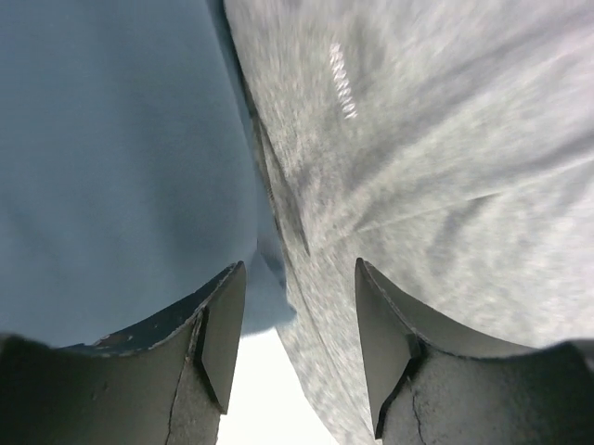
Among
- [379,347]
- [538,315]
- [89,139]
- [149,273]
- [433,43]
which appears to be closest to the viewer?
[379,347]

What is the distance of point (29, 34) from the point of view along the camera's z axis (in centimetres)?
12.5

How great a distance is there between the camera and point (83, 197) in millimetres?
143

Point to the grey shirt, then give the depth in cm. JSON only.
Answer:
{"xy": [436, 139], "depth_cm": 20.8}

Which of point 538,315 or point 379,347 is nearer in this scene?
point 379,347

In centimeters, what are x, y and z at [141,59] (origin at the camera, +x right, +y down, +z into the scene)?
(-6.1, -6.2, 13.6)

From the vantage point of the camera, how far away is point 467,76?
0.646ft

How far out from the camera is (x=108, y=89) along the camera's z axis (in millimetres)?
136

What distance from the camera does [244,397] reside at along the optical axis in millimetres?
262

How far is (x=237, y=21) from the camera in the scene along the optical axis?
0.176m

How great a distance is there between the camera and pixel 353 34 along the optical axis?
0.184 m

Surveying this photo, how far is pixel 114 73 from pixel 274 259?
11.3cm

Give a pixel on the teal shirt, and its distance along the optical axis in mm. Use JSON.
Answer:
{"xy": [111, 158], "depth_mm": 142}

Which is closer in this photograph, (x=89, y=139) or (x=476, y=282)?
(x=89, y=139)

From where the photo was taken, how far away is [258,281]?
0.183m

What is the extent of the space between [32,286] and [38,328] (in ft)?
0.066

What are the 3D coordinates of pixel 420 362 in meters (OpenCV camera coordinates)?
(0.022, 0.025, 0.066)

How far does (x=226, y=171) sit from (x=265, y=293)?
6.5cm

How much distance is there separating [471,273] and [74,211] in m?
0.231
